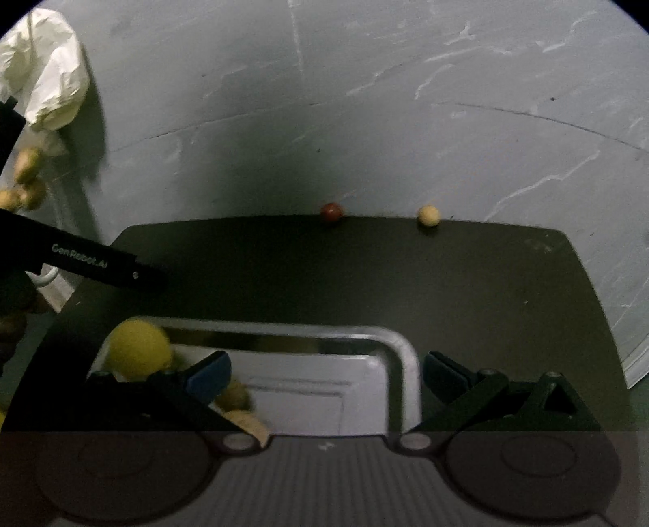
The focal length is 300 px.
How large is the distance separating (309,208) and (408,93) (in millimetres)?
186

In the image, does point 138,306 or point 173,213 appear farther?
point 173,213

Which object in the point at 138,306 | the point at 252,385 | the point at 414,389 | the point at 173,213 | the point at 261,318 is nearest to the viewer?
the point at 414,389

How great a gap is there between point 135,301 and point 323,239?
23.8 centimetres

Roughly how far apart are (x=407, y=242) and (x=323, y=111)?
6.59 inches

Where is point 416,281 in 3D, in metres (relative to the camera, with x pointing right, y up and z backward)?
(0.084, -0.001, -0.277)

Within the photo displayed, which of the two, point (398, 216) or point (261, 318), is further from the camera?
point (398, 216)

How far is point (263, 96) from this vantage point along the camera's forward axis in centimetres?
27.4

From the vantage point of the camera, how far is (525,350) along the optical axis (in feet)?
0.680

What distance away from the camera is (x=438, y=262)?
290 mm

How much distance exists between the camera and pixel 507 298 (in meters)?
0.247

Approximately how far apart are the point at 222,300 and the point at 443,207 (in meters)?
0.269

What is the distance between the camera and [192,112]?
0.295 meters

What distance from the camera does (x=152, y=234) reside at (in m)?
0.406

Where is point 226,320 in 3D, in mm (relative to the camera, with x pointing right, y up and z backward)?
(-96, -39, -272)

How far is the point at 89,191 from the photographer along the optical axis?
1.337ft

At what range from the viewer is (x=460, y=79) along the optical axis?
22.3 cm

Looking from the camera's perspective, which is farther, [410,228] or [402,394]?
[410,228]

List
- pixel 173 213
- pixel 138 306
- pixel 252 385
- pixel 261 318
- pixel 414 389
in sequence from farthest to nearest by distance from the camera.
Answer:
pixel 173 213, pixel 138 306, pixel 261 318, pixel 252 385, pixel 414 389

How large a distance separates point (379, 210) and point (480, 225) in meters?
0.125

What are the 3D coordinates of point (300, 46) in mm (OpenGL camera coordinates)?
(-27, 229, -230)

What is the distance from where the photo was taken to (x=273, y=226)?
0.369 metres

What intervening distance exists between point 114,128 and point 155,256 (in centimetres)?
20.7
